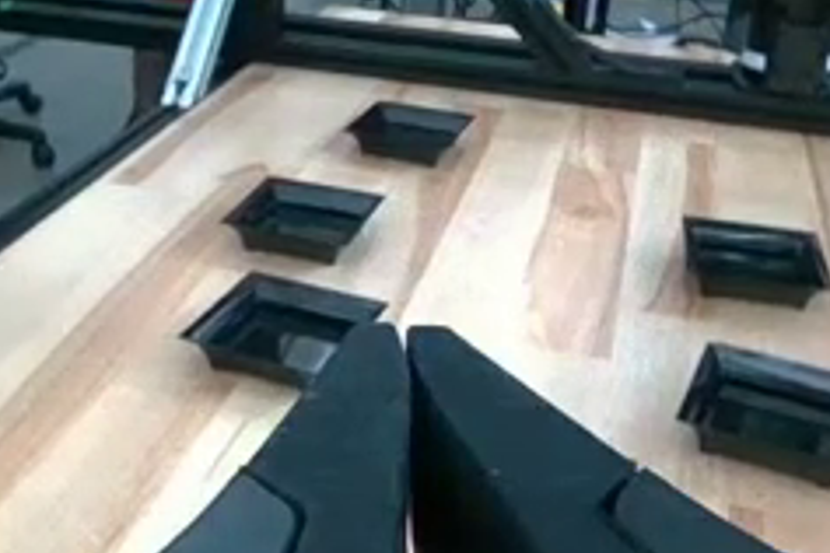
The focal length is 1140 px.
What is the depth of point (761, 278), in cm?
51.0
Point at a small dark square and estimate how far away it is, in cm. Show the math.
Position in the image: (400, 131)
Opposite edges: (351, 125), (455, 140)
Size in the image = √((455 - 351)² + (140 - 125)²) = 105 px
True size ≈ 6.5 cm
Depth = focal length × true size / size in the image = 1140 × 6.5 / 105 = 70.6 cm
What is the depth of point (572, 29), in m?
0.783
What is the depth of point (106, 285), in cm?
49.9
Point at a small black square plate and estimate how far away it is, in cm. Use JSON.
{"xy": [274, 327], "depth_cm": 44.9}
